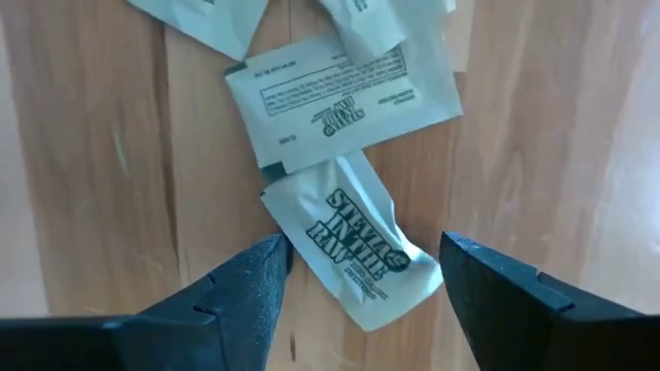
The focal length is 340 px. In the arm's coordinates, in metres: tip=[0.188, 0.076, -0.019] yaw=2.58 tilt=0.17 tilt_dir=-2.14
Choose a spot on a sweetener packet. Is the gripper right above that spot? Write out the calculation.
Sweetener packet: at (219, 21)
Going straight down, the gripper lands at: (366, 243)
Error right in the image ≈ -0.042 m
Error up in the image ≈ 0.065 m
Image right, in the arm's axes = (cos(yaw), sin(yaw)) = (cos(2.58), sin(2.58)) = (-0.846, 0.533)
Image up, in the arm's axes = (-sin(yaw), cos(yaw)) = (-0.533, -0.846)
Move = error right × image right + error up × image up = -0.042 × (-0.846, 0.533) + 0.065 × (-0.533, -0.846) = (0.001, -0.077) m
Target = tip + move = (0.188, 0.076) + (0.001, -0.077) = (0.189, -0.001) m
Distance to move = √(0.001² + (-0.077)²) = 0.077 m
Lined up (within 0.02 m)? 0.077 ≥ 0.02, so no
